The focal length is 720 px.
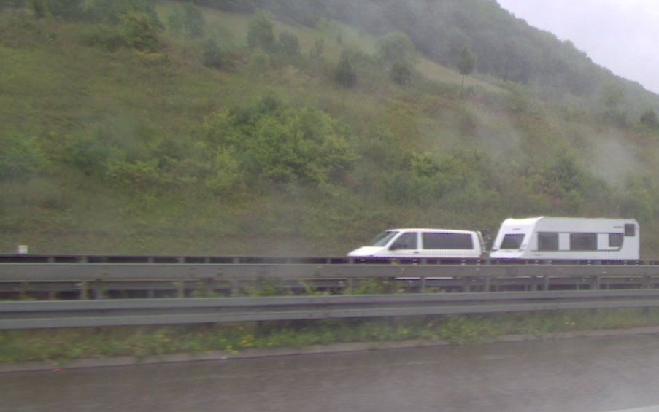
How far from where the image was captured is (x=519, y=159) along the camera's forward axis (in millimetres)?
48018

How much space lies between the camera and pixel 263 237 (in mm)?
33355

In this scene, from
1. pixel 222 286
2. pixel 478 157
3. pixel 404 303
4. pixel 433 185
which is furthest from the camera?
pixel 478 157

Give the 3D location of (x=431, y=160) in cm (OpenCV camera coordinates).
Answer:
(613, -265, 4284)

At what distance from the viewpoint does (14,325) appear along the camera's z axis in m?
9.25

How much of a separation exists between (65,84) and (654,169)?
144 feet

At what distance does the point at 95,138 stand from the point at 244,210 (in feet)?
27.1

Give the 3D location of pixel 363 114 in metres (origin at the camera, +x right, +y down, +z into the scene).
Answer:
(2.55, -6.26, 51.73)

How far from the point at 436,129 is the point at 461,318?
141 feet

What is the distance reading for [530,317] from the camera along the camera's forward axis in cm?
1152

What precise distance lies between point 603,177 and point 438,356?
4184 centimetres

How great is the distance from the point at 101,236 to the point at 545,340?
23.1 meters

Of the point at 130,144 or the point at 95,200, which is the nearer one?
the point at 95,200

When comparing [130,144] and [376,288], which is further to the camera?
[130,144]

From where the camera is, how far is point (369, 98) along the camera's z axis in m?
56.2

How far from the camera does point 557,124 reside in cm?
6240

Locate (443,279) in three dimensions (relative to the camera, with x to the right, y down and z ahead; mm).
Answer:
(2065, 1290, 12934)

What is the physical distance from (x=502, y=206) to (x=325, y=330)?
1267 inches

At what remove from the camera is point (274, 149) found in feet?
123

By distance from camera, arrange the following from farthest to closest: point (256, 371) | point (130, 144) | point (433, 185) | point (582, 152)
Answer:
point (582, 152) > point (433, 185) > point (130, 144) > point (256, 371)

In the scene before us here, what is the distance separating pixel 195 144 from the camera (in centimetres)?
4057

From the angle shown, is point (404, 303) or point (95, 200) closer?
point (404, 303)

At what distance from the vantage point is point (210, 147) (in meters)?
39.1
